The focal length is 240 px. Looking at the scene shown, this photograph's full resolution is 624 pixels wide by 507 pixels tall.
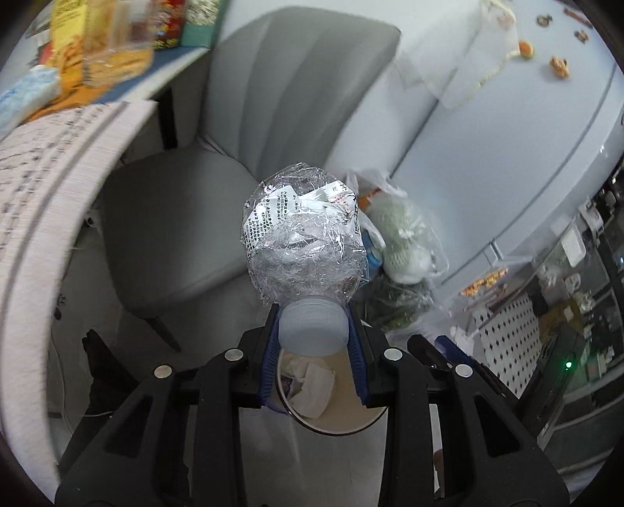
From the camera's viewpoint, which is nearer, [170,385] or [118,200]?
[170,385]

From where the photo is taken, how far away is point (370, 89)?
286 mm

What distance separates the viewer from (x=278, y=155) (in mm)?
479

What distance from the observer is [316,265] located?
0.383ft

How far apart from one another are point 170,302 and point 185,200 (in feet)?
0.757

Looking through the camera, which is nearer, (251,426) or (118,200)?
(118,200)

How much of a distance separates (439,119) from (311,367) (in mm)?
872

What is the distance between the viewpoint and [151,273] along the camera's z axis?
366mm

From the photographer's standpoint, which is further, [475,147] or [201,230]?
[475,147]

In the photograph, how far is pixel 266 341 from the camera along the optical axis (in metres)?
0.084

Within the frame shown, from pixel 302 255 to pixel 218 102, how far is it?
0.604 m

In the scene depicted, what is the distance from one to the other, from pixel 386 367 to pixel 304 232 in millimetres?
74

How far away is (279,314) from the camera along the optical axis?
0.105m

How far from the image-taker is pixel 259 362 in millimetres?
74

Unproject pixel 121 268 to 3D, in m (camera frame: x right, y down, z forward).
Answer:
(-0.358, 0.034, 0.348)

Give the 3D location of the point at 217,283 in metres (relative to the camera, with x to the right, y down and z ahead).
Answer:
(-0.178, 0.063, 0.425)

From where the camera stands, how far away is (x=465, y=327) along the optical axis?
1.086 m
